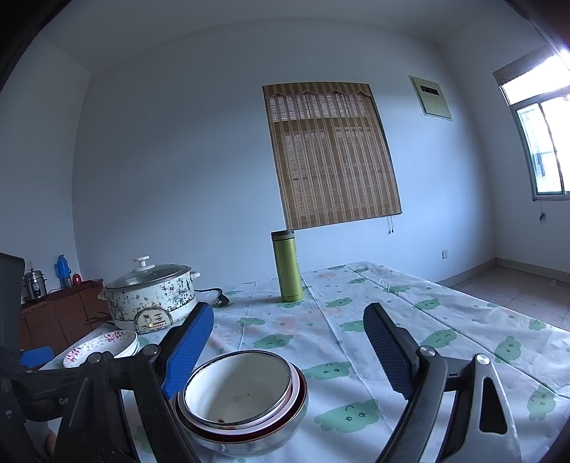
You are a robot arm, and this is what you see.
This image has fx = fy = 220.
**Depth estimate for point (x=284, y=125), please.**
Point (x=284, y=125) sits about 1.87 m away.

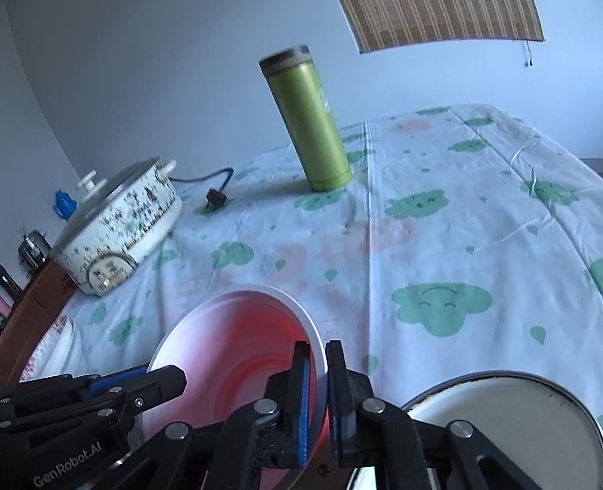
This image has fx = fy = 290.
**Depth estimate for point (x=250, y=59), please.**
Point (x=250, y=59) sits about 1.40 m away.

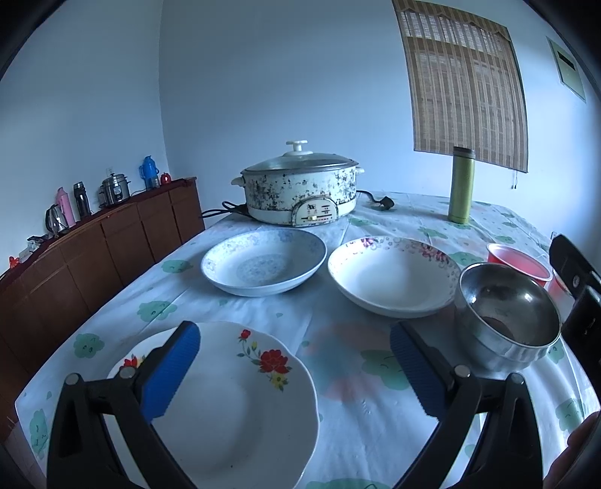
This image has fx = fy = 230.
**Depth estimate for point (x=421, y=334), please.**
Point (x=421, y=334) sits about 0.20 m away.

